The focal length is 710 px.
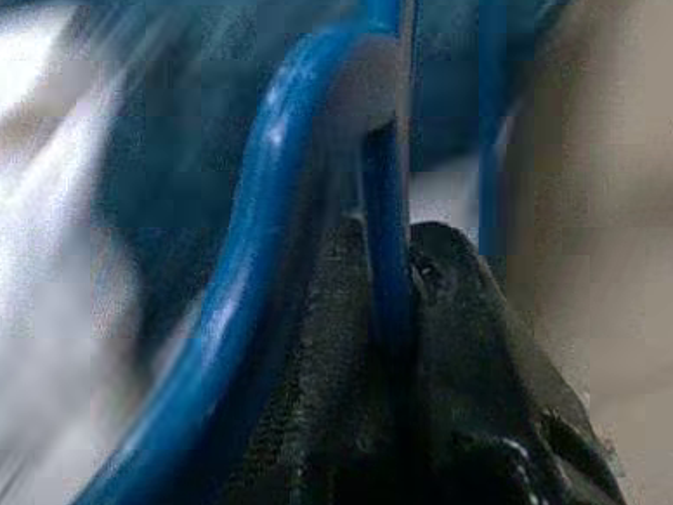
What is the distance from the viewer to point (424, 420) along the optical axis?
6.4 centimetres

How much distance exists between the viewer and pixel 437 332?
0.070 m

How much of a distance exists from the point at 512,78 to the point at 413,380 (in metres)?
0.204

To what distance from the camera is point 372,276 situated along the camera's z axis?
73 millimetres

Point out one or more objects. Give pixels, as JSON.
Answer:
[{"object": "thin blue hanger", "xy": [392, 96]}]

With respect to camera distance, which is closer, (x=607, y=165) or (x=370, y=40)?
(x=370, y=40)

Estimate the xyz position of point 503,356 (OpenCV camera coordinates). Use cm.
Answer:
(1.5, 1.0, 6.7)

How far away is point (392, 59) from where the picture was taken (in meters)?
0.064

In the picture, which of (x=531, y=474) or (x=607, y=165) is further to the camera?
(x=607, y=165)

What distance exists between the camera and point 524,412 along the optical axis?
62mm

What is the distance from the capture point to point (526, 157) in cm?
26.5

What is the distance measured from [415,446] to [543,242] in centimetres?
19.7

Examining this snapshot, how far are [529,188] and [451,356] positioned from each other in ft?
0.669

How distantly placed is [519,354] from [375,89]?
28 mm

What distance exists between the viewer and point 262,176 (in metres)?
0.052

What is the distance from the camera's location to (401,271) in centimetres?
7.2

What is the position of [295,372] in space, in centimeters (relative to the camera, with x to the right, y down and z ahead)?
(-0.4, 1.1, 6.6)
